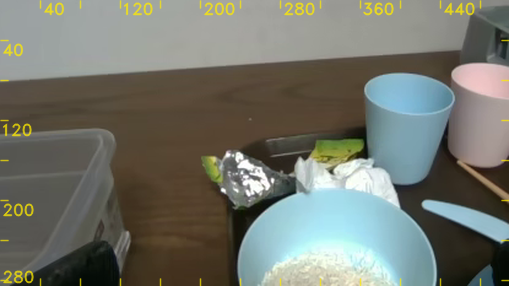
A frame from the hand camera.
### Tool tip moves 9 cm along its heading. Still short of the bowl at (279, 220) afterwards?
Yes

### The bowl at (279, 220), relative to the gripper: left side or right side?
Left

